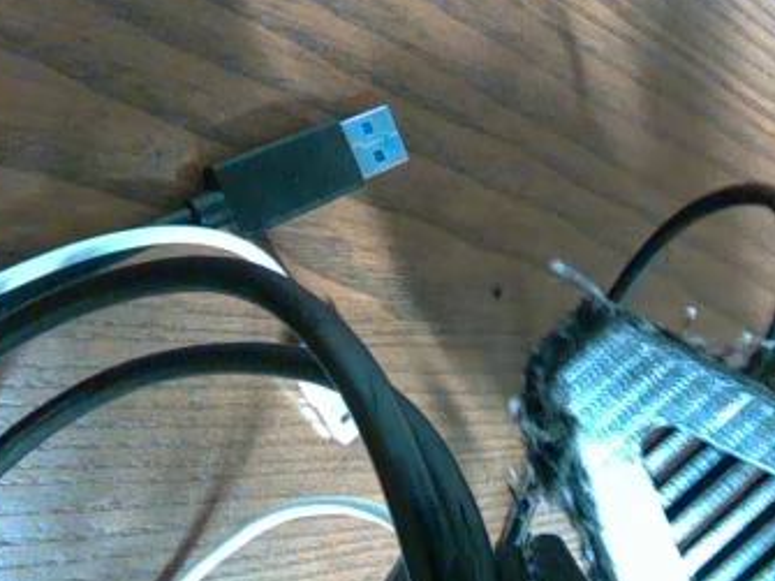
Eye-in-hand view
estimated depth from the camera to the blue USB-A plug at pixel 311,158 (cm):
14.8
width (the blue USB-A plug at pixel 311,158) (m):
0.015
